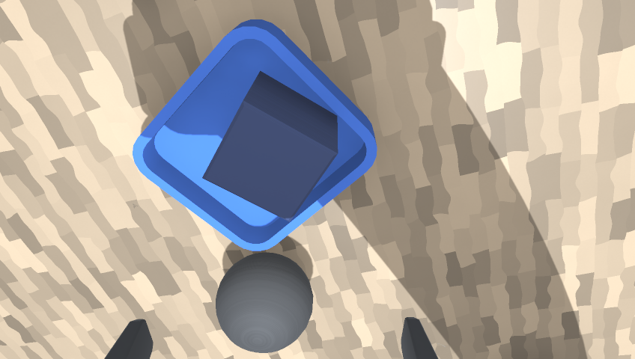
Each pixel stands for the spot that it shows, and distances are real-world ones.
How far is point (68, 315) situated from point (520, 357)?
330mm

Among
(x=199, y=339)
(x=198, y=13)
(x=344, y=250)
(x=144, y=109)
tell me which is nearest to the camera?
(x=198, y=13)

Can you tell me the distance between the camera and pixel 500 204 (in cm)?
23.8

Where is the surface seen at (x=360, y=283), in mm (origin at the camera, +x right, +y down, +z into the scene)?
(28, 68, 272)

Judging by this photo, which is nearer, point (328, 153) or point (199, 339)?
point (328, 153)

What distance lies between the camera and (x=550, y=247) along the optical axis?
0.828ft

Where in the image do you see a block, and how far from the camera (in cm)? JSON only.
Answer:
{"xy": [275, 148], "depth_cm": 17.1}

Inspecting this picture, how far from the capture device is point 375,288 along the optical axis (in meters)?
0.274

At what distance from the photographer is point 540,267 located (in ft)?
0.854

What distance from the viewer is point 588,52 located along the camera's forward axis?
0.638 feet

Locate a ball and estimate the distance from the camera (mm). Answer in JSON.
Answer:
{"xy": [264, 302], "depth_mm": 217}

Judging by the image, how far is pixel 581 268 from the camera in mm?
259

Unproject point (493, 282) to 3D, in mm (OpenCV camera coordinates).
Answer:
(114, 67, 268)

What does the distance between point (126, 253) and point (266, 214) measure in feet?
0.330

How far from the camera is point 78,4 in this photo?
19.2 centimetres

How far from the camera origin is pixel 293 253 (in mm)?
262

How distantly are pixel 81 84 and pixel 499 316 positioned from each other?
11.51 inches

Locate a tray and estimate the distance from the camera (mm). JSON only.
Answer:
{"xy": [212, 117], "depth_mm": 214}

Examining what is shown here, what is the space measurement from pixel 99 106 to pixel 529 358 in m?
0.330

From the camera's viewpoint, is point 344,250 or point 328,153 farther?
point 344,250
